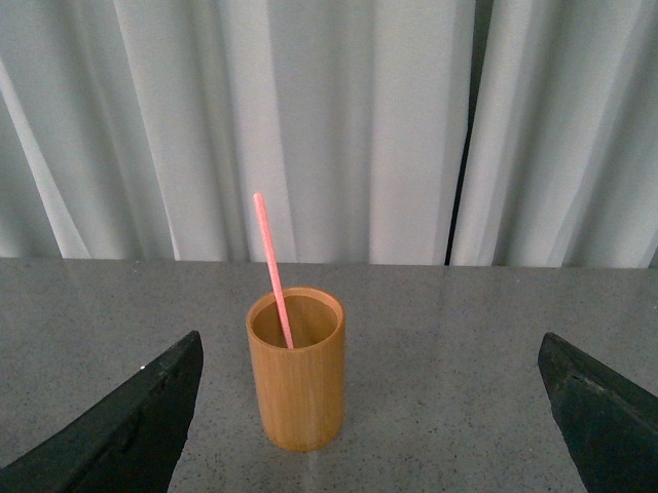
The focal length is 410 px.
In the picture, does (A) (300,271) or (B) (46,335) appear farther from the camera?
(A) (300,271)

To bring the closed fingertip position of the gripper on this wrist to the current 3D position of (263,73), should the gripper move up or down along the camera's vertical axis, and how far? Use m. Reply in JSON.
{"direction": "up", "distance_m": 0.239}

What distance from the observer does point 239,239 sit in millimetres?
677

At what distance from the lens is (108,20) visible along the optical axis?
1.699ft

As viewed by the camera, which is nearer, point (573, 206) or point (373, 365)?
point (373, 365)

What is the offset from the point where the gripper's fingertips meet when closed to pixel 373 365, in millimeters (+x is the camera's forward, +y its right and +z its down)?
(362, 42, 106)

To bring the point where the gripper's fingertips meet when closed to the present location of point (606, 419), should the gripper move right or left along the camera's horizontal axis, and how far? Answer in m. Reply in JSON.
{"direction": "right", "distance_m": 0.045}

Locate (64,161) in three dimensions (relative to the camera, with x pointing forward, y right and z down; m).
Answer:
(0.576, -0.377, -0.128)

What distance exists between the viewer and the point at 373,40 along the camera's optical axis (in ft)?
1.623

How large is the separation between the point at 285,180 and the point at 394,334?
0.838ft

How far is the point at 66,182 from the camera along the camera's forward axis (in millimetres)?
591

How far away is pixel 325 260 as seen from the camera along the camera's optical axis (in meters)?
0.664

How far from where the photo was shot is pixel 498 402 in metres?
0.415

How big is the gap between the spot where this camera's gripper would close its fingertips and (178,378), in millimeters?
43

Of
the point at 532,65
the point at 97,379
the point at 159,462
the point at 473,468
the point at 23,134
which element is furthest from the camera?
the point at 23,134

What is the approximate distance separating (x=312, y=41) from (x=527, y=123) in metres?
0.312

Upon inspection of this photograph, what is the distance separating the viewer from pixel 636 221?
0.600 metres

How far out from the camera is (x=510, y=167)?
1.884ft

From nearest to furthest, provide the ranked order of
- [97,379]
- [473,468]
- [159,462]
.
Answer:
[159,462]
[473,468]
[97,379]

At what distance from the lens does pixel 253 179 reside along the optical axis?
588mm

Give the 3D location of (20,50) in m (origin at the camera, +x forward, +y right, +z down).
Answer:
(0.493, -0.376, -0.245)

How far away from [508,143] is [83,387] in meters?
0.588

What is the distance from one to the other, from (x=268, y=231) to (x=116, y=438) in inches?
11.44

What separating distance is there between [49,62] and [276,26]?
0.295m

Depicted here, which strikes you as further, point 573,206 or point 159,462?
point 573,206

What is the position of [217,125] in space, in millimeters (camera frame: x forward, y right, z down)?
(585, -161, -181)

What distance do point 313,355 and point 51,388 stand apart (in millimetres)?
322
